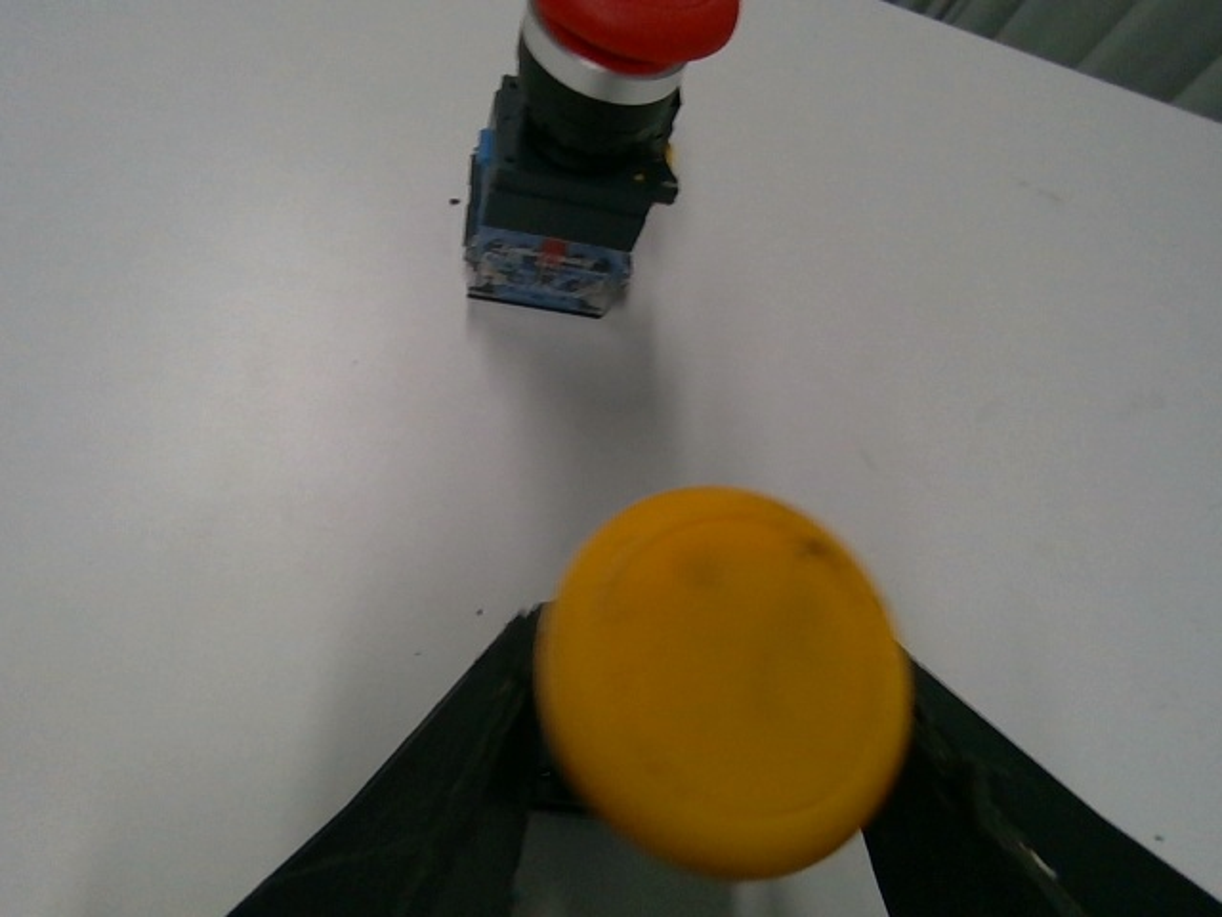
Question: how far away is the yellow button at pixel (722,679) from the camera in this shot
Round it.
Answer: About 3 inches from the camera.

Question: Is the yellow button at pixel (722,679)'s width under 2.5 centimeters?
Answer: No.

